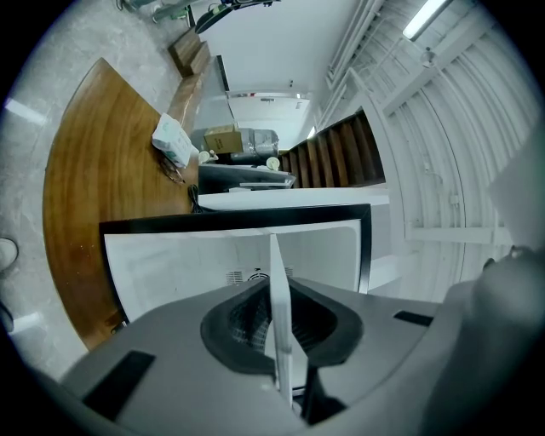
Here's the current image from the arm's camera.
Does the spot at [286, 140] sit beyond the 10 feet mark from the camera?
Yes
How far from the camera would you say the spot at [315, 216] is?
Approximately 0.5 feet
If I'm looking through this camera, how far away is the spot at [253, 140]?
Approximately 6.7 feet
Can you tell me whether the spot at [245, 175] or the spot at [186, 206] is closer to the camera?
The spot at [186, 206]
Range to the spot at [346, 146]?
Approximately 6.6 feet
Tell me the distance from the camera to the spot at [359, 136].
Approximately 5.7 feet
